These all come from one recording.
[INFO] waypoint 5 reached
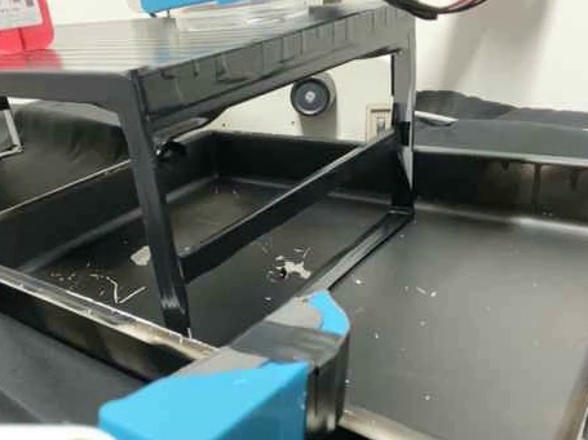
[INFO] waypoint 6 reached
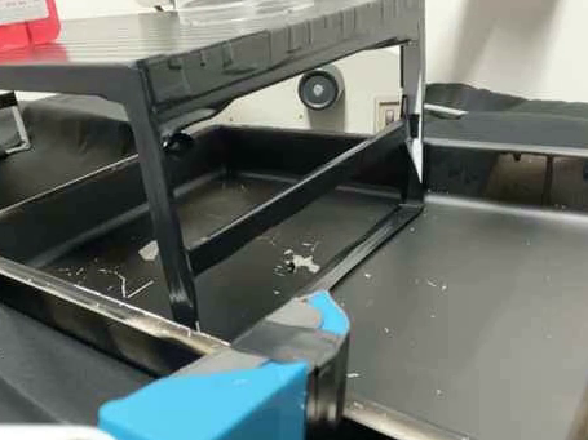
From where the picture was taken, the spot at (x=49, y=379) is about 26.6cm away.
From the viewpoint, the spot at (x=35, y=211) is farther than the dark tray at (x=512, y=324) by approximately 10.6cm.
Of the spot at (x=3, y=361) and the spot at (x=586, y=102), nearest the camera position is the spot at (x=3, y=361).
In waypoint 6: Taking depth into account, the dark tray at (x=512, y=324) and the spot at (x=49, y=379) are 22.8cm apart.
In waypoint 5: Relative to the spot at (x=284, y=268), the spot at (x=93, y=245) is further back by 6.1cm.
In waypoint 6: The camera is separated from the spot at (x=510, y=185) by 40.8cm.
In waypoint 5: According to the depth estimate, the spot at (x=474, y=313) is 31.5cm from the camera.
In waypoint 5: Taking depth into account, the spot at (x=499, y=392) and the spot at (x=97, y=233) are 32.0cm apart.
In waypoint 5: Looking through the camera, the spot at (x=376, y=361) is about 28.5cm away.
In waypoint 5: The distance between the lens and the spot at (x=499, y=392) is 26.1cm.
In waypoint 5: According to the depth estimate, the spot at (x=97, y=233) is 45.3cm from the camera.
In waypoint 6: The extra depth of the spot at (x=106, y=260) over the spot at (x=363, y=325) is 10.1cm.
